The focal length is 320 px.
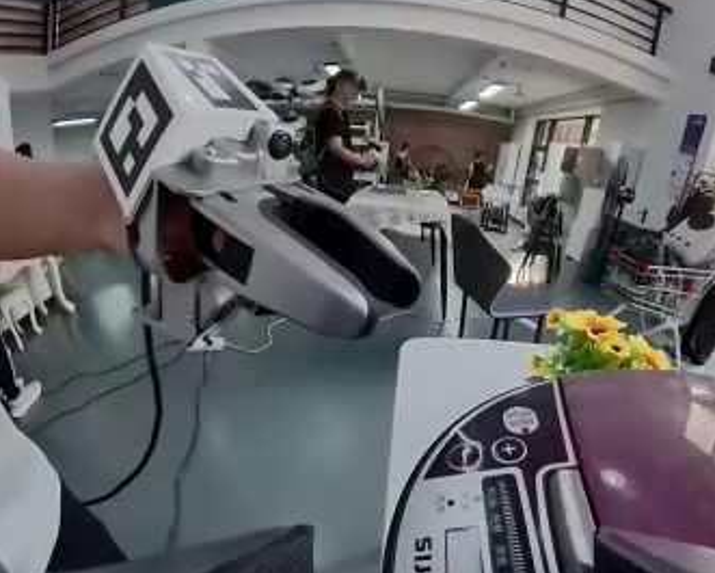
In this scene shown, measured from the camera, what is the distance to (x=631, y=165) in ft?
10.606

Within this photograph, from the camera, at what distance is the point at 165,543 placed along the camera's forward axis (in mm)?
969

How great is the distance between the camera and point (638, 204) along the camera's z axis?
3173 millimetres

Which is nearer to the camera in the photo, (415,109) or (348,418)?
(348,418)

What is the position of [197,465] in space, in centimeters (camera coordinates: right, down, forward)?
(-74.7, 73.1, 129.8)

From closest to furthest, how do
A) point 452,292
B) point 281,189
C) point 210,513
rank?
point 281,189 → point 210,513 → point 452,292

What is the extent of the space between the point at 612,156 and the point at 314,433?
15.181 feet

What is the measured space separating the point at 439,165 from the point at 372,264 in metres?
6.430

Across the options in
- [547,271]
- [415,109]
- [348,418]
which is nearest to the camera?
[348,418]

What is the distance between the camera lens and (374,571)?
0.829 meters

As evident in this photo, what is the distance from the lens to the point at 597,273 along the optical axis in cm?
326.9

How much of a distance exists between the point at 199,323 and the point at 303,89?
13.717ft

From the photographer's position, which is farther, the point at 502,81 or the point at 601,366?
the point at 502,81

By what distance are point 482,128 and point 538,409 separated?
6.605 m

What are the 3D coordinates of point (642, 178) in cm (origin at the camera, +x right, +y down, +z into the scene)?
(330.5, -158.1, 312.4)

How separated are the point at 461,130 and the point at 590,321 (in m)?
6.287

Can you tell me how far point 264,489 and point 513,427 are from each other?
1.367 m

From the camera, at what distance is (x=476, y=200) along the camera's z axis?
607.0 centimetres

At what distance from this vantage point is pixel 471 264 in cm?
149.6

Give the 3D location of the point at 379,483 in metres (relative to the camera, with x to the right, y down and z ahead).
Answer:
(0.054, 0.770, 1.150)

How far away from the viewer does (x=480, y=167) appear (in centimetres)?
566.7

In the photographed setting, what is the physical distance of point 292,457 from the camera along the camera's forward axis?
1.308m

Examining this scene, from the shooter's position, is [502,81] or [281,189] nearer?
[281,189]
